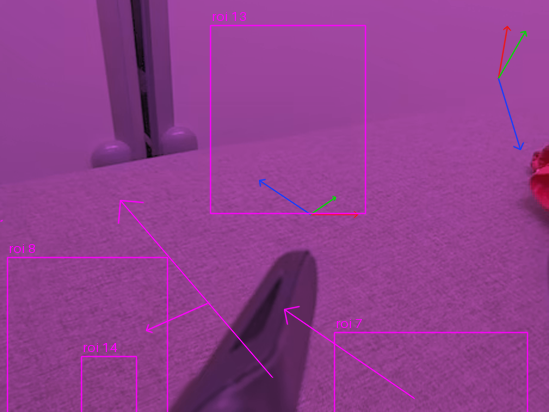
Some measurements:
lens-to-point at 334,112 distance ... 79 cm
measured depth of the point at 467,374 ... 23 cm
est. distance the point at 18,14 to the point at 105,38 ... 7 cm
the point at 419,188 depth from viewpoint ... 36 cm
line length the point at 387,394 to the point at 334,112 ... 60 cm
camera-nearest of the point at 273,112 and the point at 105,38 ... the point at 105,38
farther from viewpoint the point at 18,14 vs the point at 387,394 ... the point at 18,14
